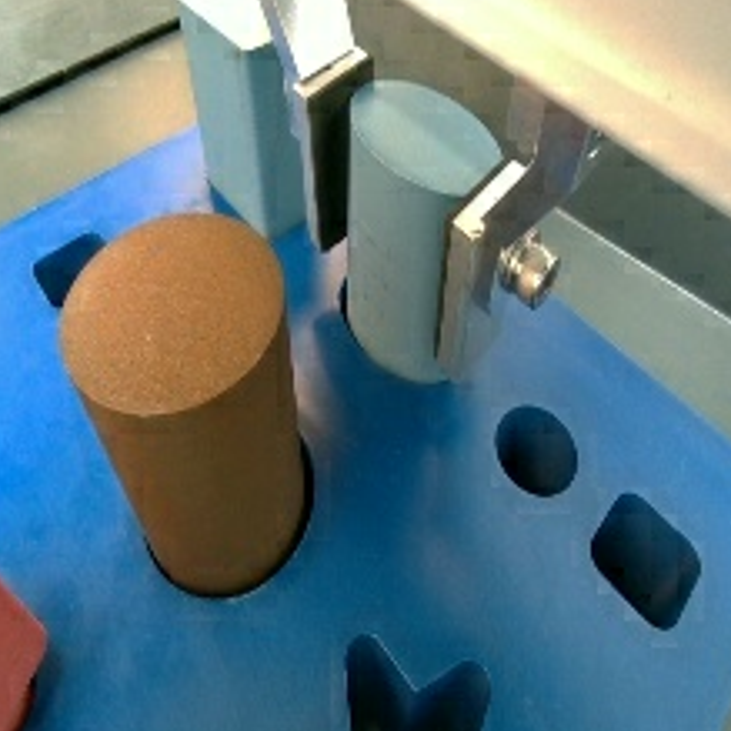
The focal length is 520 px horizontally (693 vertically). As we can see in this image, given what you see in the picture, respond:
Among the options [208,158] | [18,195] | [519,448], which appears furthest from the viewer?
[18,195]

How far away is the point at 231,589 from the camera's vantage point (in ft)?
0.40

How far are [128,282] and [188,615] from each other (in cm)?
5.7

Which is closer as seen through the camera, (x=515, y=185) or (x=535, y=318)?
(x=515, y=185)

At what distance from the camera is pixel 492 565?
4.86 inches

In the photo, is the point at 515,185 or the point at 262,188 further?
the point at 262,188

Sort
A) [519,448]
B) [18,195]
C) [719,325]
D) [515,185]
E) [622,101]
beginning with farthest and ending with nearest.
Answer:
[18,195] > [719,325] > [519,448] > [515,185] > [622,101]

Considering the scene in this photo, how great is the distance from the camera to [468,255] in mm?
107

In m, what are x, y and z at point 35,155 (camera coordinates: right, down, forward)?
(-0.185, -0.088, 0.294)

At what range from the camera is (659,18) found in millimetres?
60

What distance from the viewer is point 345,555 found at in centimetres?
12.5

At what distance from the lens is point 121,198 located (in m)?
0.19

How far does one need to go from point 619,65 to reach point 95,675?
128 millimetres

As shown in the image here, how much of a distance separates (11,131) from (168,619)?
28.7cm

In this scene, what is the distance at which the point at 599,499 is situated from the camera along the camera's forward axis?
0.13m

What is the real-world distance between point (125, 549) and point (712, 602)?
0.14m

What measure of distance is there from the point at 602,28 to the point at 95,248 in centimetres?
17.5

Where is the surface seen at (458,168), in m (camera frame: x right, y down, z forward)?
(0.021, -0.034, 0.119)

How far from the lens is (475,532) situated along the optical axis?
128 millimetres

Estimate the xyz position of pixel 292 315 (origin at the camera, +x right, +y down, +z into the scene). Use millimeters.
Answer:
(-23, -12, 164)

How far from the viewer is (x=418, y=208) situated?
11.8 centimetres

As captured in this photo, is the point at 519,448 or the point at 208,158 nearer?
the point at 519,448

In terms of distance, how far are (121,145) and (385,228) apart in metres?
0.24
